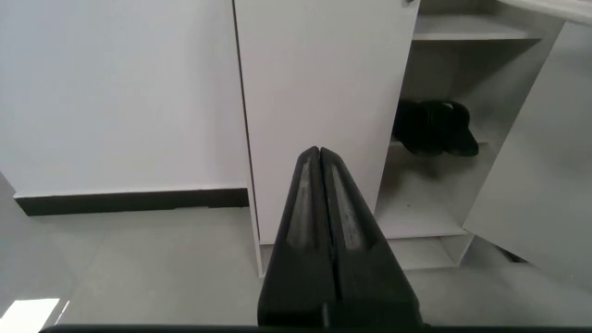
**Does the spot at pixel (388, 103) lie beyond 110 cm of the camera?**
Nope

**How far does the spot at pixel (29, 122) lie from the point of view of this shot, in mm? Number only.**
743

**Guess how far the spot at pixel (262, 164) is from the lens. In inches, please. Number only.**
22.6

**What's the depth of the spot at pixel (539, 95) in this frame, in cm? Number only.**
51.7

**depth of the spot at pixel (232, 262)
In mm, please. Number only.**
804

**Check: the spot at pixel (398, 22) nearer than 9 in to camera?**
Nope

